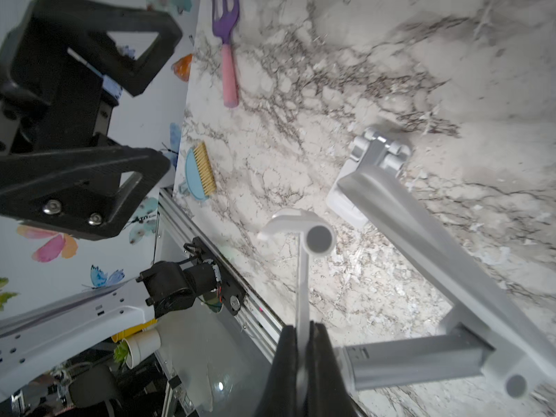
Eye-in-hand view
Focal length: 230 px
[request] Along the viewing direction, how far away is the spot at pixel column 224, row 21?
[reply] 44.1 centimetres or so.
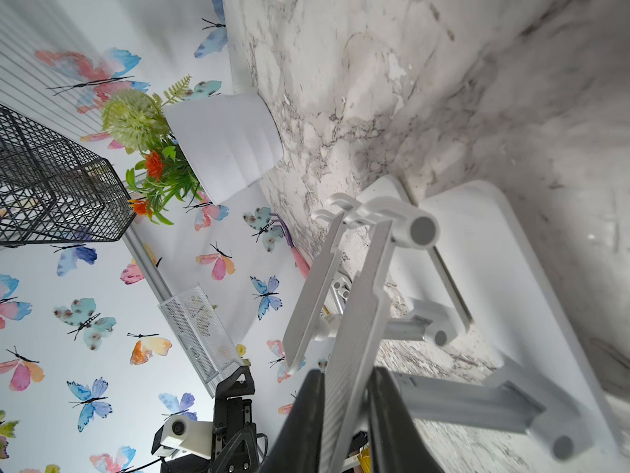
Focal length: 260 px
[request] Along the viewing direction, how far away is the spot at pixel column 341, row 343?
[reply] 10.8 centimetres or so.
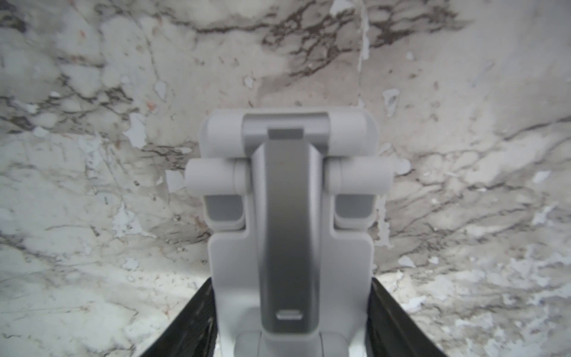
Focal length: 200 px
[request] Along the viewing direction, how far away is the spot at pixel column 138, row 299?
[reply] 10.7 centimetres or so.
